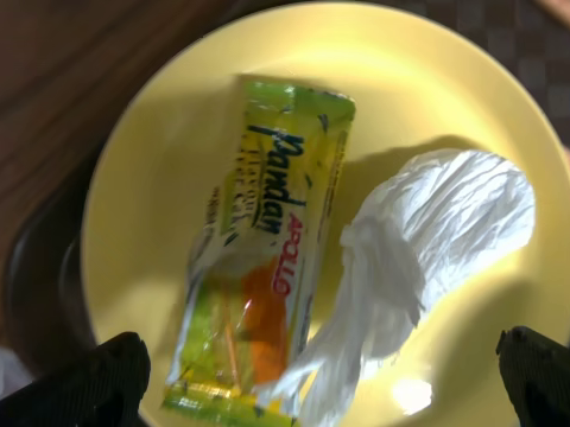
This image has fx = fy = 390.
Lateral offset, tool tip to the green-and-yellow printed wrapper? Use a full sentence.
Answer: The side offset from the fingertips to the green-and-yellow printed wrapper works out to 2.1 cm to the left.
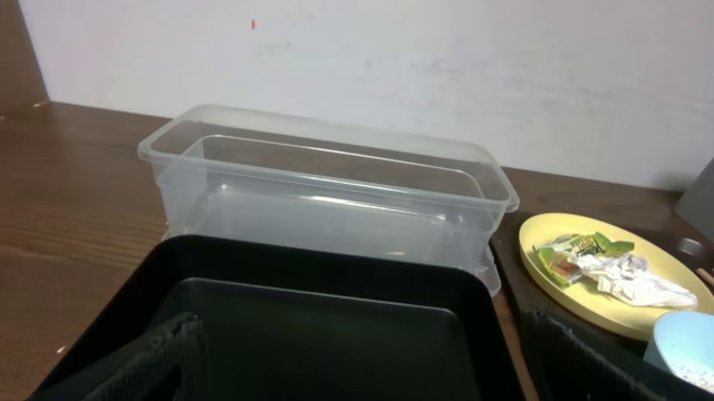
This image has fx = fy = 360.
Lateral offset, tool tip to the light blue bowl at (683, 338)? Use a full sentence.
Answer: The side offset from the fingertips to the light blue bowl works out to 26.0 cm to the right.
